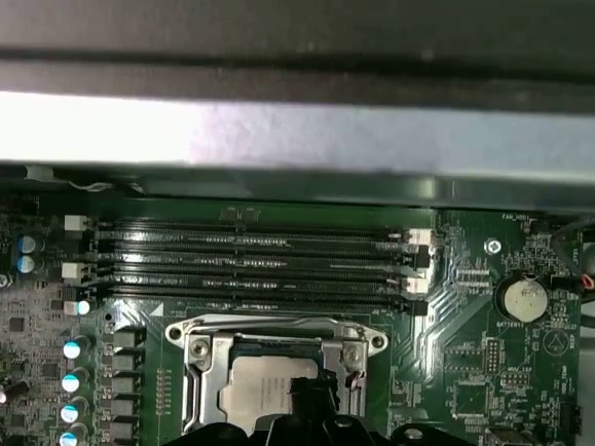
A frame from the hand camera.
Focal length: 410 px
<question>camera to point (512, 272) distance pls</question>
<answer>Estimated at 19.4 cm.</answer>
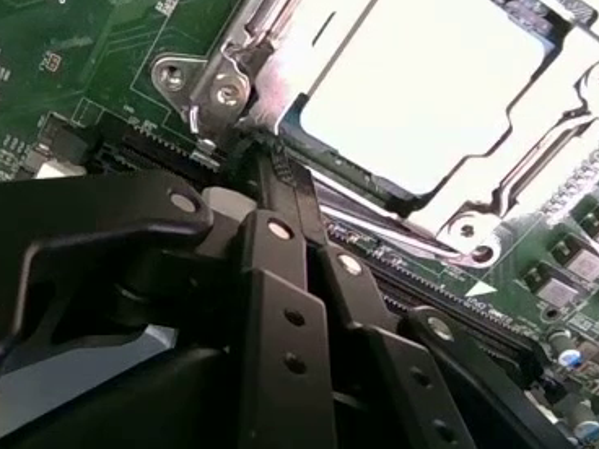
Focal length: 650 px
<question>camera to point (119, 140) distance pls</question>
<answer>Estimated at 14.7 cm.</answer>
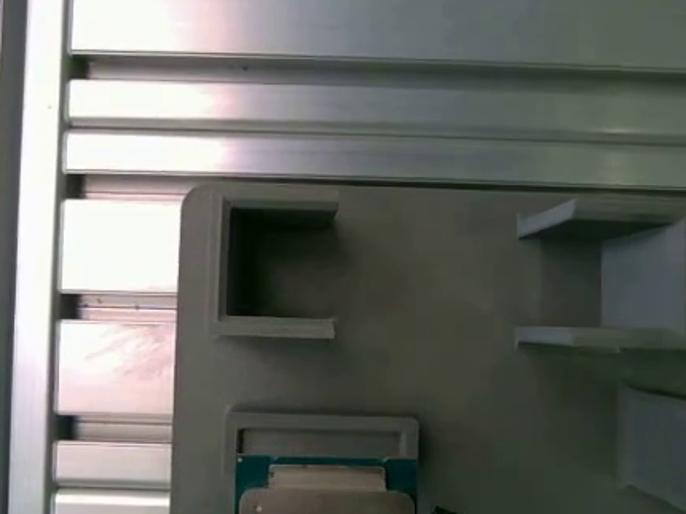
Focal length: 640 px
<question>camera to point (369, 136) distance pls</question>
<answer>Estimated at 21.4 cm.</answer>
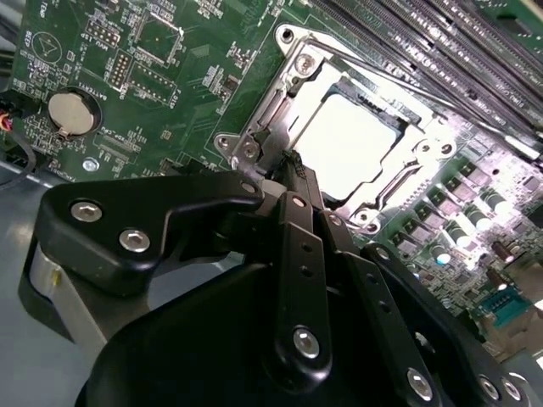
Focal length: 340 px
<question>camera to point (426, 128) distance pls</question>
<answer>Estimated at 16.0 cm.</answer>
